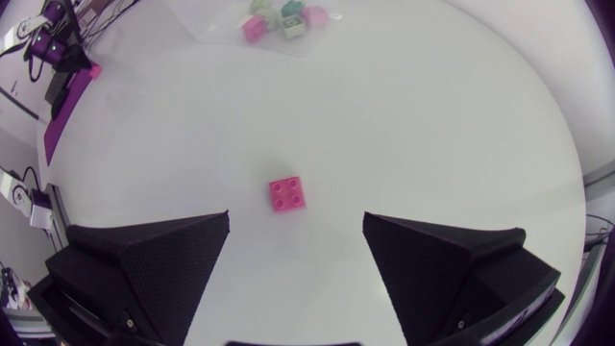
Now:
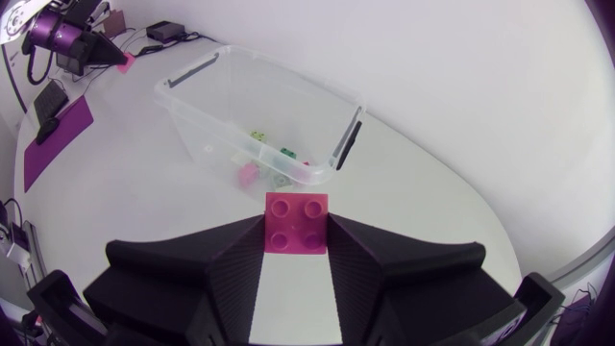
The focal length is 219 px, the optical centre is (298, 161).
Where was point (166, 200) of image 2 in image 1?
[171, 83]
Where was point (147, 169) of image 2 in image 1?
[151, 69]
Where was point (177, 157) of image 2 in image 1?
[179, 46]
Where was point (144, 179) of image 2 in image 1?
[149, 77]
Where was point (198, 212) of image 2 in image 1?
[203, 80]
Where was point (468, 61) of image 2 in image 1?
out of view
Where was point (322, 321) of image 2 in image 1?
[367, 172]
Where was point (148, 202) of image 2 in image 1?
[153, 93]
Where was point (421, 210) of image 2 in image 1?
[460, 51]
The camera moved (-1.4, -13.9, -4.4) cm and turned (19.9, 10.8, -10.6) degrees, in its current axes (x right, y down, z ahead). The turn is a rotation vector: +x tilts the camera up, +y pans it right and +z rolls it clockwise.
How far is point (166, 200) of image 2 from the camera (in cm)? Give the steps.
Same point in image 1: (171, 83)
Lens distortion: too large to triangulate
Estimated depth ≈ 34.0 cm
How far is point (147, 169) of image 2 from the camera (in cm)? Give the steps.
Same point in image 1: (151, 69)
Lens distortion: too large to triangulate
Estimated depth ≈ 36.8 cm
